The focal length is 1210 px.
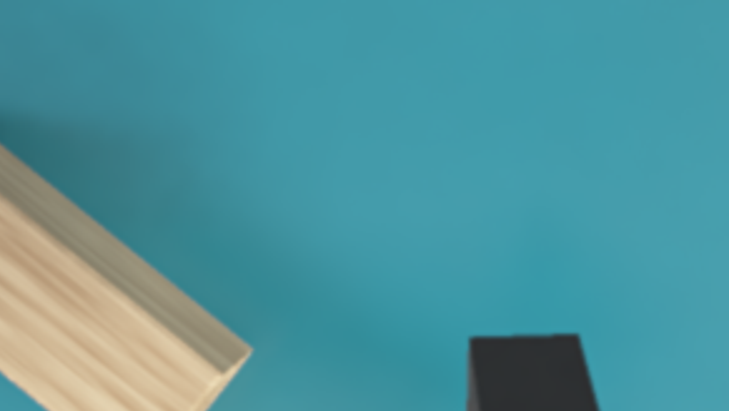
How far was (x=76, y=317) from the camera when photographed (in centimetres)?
16.6

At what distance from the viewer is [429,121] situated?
17.4 cm

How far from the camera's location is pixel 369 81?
0.574 ft

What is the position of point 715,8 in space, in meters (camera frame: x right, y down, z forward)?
(0.048, -0.027, 0.167)

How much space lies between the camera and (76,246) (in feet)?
0.554

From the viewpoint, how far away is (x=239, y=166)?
179 mm

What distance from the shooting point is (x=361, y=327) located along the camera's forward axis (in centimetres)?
17.9

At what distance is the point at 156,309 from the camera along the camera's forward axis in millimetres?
169

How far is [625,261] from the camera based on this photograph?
0.172 meters

